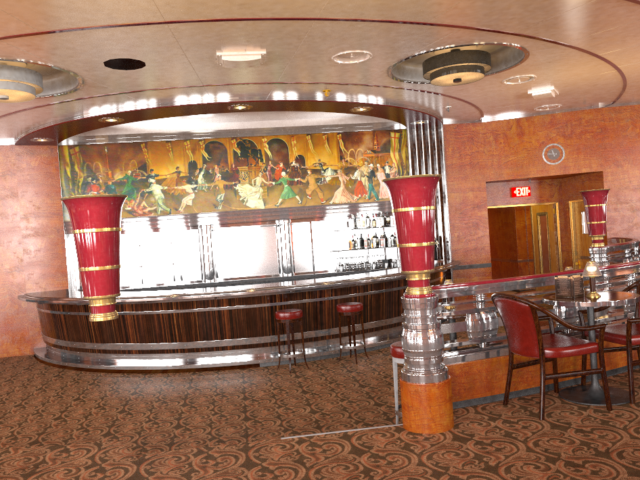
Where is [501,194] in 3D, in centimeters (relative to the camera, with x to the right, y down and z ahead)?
(355, -89, 1175)

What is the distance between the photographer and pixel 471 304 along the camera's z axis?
547 centimetres

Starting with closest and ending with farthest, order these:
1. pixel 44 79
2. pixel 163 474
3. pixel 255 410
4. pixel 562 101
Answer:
1. pixel 163 474
2. pixel 255 410
3. pixel 44 79
4. pixel 562 101

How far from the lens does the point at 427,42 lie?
6268mm

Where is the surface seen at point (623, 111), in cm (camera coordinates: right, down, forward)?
(530, -224, 1053)

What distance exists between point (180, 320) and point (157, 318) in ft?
1.07

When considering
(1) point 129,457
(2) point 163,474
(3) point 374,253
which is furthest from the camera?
(3) point 374,253

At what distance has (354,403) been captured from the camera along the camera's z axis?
5914mm

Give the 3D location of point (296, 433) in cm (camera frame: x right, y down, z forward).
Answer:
(-20, 167, 516)

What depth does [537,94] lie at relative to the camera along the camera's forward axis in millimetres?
9037

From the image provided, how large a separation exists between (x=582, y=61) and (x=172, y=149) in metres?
6.74

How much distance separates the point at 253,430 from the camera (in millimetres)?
5299

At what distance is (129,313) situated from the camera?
814cm

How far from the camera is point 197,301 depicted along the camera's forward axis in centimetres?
794

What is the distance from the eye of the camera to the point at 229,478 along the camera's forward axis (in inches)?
129

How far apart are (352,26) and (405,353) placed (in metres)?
3.22

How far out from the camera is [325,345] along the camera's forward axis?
27.3ft

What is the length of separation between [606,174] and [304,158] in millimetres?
5343

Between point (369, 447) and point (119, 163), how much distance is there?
8.39 m

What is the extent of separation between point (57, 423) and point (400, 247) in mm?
4156

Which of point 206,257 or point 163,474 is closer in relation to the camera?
point 163,474

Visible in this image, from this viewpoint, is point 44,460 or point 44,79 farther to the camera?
point 44,79

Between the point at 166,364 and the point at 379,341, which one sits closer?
the point at 166,364
